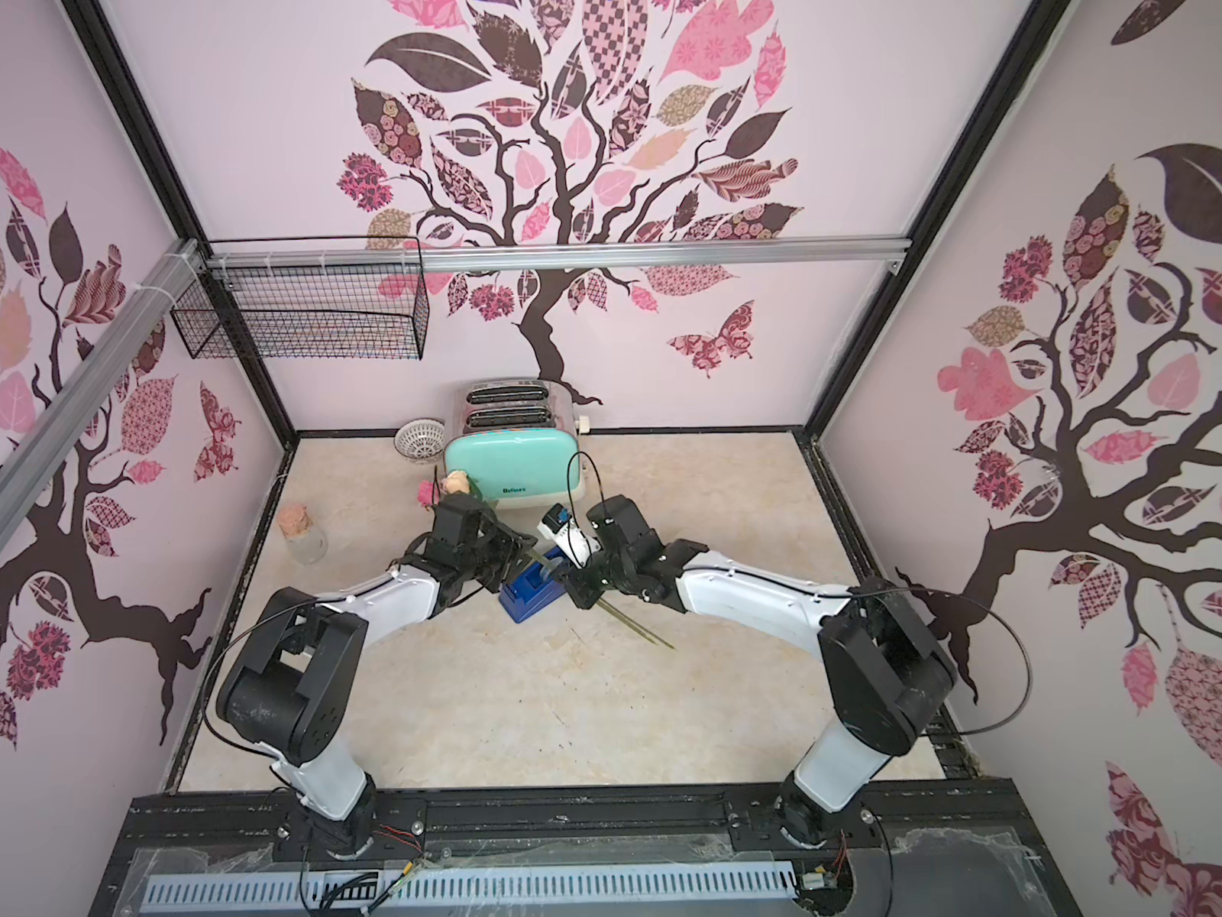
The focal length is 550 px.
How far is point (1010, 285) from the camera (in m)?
0.777
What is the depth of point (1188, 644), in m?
0.573
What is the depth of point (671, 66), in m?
0.757
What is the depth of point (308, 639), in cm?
52.2
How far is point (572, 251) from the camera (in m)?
0.943
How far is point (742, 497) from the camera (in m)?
1.119
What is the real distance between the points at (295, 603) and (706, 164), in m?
0.850
